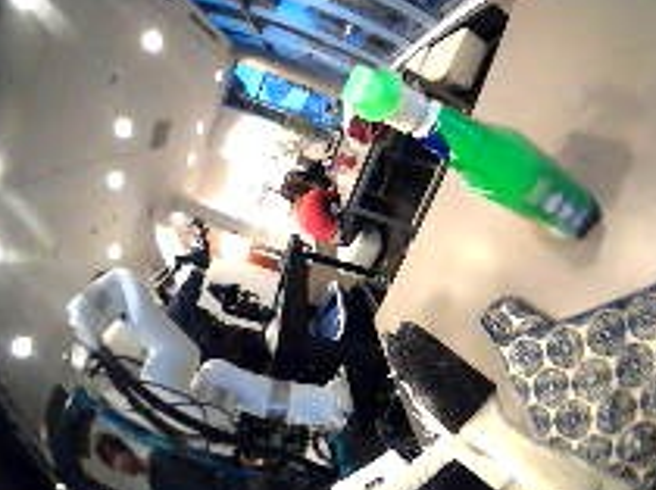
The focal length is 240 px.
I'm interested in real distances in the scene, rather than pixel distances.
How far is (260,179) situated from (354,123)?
5370 millimetres

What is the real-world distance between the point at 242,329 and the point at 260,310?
0.717 feet

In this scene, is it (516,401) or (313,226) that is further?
(313,226)

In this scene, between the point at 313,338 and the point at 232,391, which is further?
the point at 313,338

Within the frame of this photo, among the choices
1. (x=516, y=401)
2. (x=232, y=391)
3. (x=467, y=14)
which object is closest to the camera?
(x=516, y=401)

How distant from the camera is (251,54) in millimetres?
4650

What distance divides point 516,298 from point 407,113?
0.26m

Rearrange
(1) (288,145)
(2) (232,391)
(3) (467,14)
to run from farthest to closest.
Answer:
(1) (288,145) > (3) (467,14) > (2) (232,391)

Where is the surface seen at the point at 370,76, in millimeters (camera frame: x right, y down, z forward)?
(21, -102, 119)

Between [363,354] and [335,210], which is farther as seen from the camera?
[335,210]

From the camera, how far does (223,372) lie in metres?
0.49

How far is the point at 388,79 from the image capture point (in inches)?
4.68

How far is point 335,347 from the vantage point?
2.558 ft

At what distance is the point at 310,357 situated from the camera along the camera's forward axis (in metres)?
0.74

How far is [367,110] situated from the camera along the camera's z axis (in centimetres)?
13.3

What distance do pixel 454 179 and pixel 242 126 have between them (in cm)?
680.3

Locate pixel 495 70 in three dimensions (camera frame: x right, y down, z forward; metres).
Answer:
(0.342, -0.370, 0.330)

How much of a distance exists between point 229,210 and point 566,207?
679.8cm

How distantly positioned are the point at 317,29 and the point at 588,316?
494.2 centimetres

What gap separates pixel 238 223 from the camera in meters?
6.36

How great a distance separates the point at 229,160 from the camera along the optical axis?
6.05m

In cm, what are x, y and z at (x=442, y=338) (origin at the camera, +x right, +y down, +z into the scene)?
(17.6, 16.0, 34.9)

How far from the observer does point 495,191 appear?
14.6 cm
